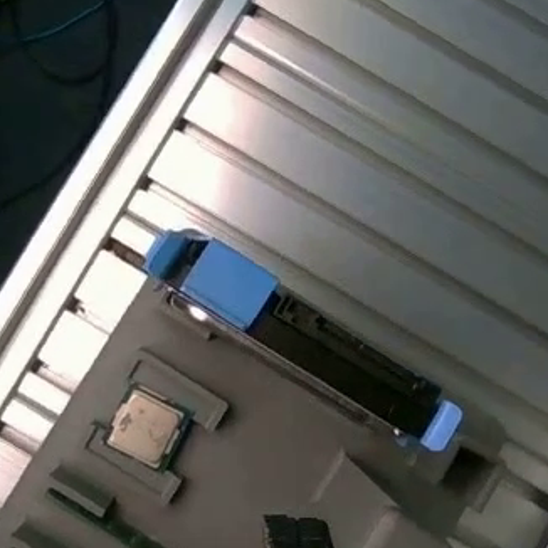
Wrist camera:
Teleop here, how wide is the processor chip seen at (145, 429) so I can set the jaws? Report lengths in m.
0.035 metres, roughly.
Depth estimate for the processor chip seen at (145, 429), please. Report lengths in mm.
About 352 millimetres.
